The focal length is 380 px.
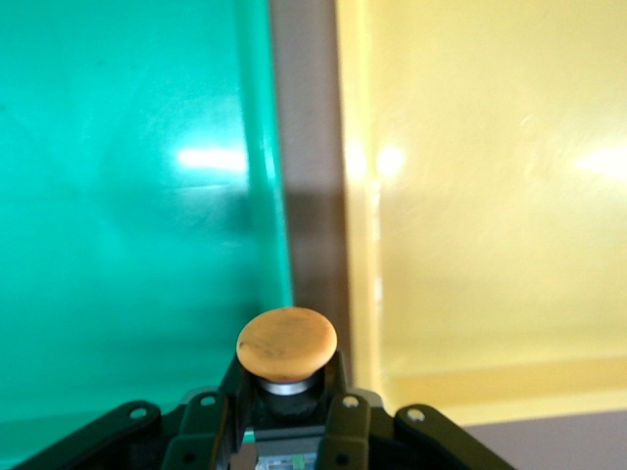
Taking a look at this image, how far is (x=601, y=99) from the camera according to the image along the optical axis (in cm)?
25.5

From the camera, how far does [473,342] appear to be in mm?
276

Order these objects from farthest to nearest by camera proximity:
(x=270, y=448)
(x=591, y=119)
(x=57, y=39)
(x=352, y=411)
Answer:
(x=591, y=119), (x=57, y=39), (x=270, y=448), (x=352, y=411)

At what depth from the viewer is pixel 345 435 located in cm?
9.9

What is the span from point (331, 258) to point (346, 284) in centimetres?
2.1

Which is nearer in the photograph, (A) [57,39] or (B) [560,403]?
(A) [57,39]

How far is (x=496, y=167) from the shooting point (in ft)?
0.845

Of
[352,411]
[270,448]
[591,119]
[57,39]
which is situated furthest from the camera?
[591,119]

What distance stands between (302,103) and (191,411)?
7.55 inches

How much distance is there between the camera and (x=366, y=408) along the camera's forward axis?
113mm

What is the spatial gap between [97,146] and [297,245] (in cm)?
14.1

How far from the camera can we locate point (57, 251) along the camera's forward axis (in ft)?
0.802

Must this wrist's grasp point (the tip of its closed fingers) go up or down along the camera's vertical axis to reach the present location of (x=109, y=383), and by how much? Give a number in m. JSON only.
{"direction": "down", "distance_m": 0.042}

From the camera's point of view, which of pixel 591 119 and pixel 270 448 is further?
pixel 591 119

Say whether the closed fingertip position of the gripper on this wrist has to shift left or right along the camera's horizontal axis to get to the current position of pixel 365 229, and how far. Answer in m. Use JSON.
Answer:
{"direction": "right", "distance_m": 0.041}

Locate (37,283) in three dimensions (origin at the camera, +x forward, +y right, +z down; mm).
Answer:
(246, -183, 31)

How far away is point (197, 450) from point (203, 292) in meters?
0.174

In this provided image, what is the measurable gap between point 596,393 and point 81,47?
1.349 ft

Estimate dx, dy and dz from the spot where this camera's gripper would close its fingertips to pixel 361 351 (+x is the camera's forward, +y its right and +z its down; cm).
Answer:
(8.0, 4.0, 1.4)

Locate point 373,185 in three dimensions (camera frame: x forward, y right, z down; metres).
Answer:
(0.252, 0.038, -0.034)

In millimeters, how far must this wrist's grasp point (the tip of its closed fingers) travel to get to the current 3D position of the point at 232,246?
112

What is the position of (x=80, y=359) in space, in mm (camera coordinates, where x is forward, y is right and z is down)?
(256, -160, 84)

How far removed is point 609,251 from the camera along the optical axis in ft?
0.894

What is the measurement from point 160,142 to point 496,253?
0.783ft

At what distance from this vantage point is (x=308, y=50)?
0.781ft

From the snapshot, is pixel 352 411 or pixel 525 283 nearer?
pixel 352 411

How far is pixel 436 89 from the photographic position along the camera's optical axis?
24.7 cm
